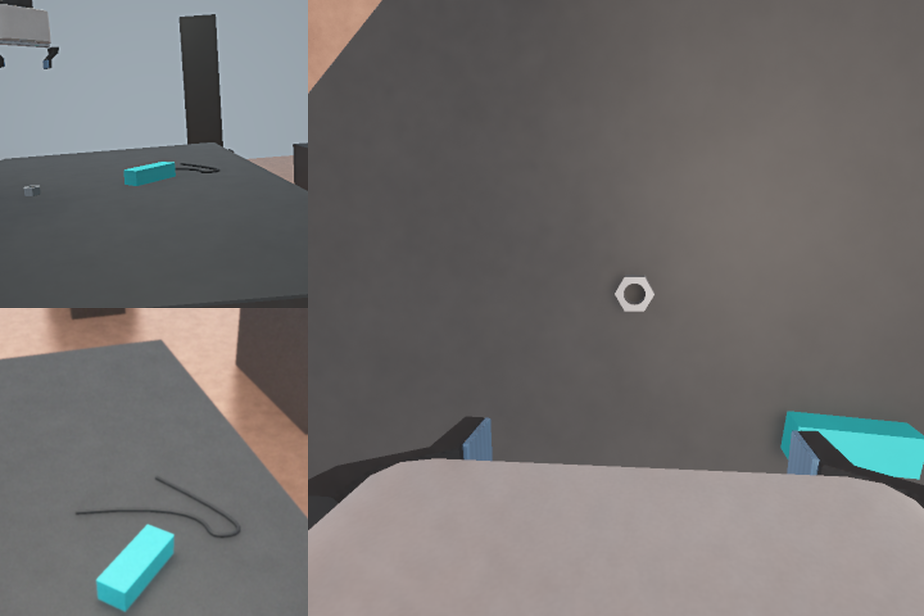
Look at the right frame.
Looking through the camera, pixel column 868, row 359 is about 38 centimeters away.
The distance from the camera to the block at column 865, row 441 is 37 centimeters.
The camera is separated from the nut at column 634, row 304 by 38 centimeters.
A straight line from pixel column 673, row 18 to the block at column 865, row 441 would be 42 centimeters long.
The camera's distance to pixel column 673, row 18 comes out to 34 centimeters.
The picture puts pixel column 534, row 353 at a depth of 41 centimeters.
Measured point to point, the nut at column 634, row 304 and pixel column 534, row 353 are 12 centimeters apart.
